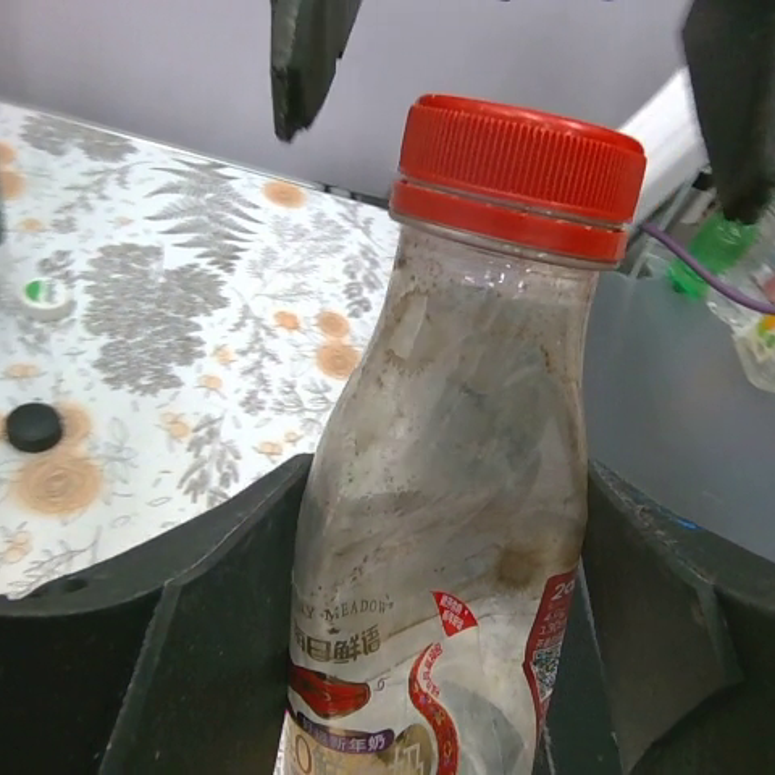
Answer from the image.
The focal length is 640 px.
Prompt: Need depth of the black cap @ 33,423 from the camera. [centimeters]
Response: 37.9 centimeters from the camera.

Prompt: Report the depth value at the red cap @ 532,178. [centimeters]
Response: 8.9 centimeters, roughly.

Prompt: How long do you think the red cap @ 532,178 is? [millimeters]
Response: Roughly 37 millimeters at its longest.

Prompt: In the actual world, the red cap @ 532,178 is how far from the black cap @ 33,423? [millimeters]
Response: Somewhere around 395 millimeters.

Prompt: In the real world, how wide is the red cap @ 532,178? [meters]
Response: Around 0.018 meters across.

